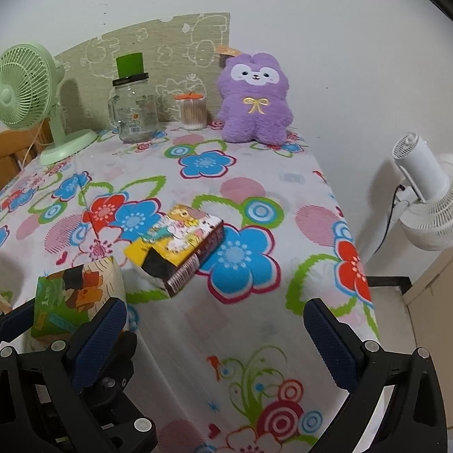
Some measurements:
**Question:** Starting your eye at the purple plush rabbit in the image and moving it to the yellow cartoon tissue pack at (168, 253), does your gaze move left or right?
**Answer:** left

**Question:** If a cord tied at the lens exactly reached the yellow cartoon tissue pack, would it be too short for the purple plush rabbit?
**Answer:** yes

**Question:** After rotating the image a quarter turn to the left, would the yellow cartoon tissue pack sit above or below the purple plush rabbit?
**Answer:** below

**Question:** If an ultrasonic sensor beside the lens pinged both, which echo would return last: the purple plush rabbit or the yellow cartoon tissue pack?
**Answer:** the purple plush rabbit

